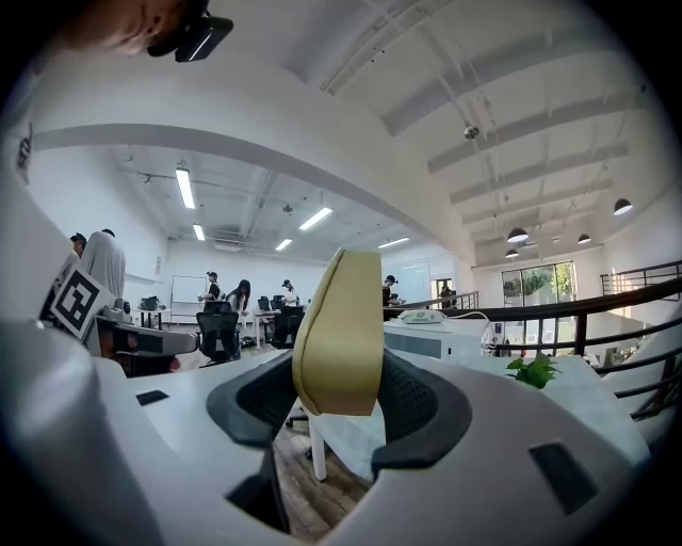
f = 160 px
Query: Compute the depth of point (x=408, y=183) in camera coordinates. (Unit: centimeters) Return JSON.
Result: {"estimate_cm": 220.1}
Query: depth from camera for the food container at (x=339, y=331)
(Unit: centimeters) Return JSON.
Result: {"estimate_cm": 8.2}
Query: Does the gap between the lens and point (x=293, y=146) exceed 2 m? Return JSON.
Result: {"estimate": false}
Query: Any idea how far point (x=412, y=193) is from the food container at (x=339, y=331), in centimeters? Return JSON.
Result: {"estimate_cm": 272.4}
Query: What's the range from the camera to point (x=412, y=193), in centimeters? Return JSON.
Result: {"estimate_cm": 224.1}
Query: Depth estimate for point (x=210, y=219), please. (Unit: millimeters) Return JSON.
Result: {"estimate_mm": 4124}
